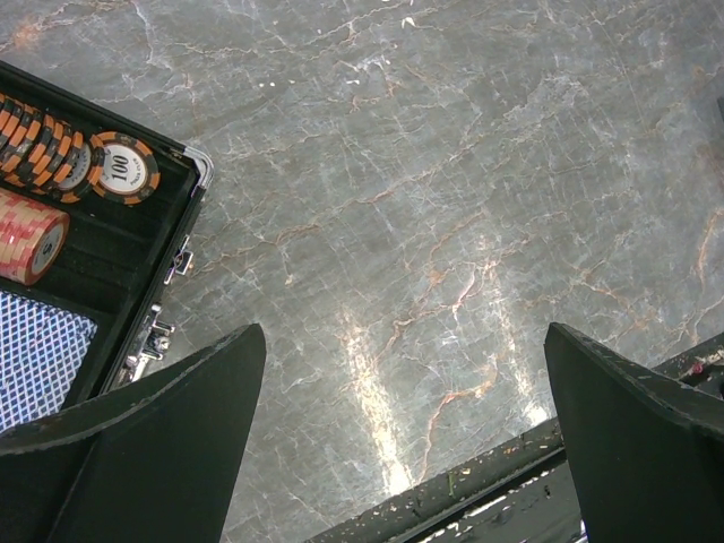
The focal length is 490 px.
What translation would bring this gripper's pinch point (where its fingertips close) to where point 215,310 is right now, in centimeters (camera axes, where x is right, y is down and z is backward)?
(-10.1, 0.5, -15.8)

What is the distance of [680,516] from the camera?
0.071 metres

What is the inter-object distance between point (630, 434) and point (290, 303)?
25.3 centimetres

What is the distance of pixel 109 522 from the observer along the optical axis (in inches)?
2.97

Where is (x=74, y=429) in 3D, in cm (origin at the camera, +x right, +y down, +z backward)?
(-4.3, 2.4, -7.7)

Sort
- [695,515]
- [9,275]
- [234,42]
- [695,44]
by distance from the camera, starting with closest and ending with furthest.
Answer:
[695,515], [9,275], [234,42], [695,44]

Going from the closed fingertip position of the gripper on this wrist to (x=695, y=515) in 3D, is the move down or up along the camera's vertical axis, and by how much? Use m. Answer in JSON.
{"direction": "down", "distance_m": 0.017}

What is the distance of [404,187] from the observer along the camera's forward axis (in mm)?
357

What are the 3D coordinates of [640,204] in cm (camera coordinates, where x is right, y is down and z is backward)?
(26.0, -6.3, -43.2)

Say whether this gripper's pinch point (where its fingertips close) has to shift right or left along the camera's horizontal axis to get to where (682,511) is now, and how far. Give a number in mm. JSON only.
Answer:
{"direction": "right", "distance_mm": 37}

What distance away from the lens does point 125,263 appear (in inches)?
11.14

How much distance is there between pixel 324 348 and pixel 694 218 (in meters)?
0.390

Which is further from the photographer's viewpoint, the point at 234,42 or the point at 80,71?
the point at 234,42

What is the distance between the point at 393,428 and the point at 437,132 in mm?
219

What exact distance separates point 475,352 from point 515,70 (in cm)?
23.8

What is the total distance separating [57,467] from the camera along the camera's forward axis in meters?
0.065

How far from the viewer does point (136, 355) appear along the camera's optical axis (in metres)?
0.256

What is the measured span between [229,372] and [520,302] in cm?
30.0

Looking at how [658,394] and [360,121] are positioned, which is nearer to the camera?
[658,394]

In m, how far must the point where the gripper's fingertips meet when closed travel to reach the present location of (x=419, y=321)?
0.202

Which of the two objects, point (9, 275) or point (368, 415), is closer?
point (9, 275)

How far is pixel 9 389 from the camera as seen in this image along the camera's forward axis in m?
0.247

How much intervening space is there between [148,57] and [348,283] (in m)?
0.186

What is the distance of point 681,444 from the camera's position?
0.232 ft

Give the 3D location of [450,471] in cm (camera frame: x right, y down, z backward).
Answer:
(6.4, 14.3, -34.5)

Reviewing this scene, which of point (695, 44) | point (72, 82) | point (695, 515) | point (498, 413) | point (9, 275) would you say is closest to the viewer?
point (695, 515)

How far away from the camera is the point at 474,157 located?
379mm
